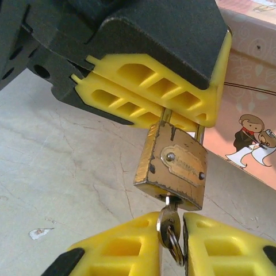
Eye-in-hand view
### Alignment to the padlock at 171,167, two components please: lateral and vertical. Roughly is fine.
0cm left, 3cm up

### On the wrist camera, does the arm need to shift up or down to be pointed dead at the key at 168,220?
up

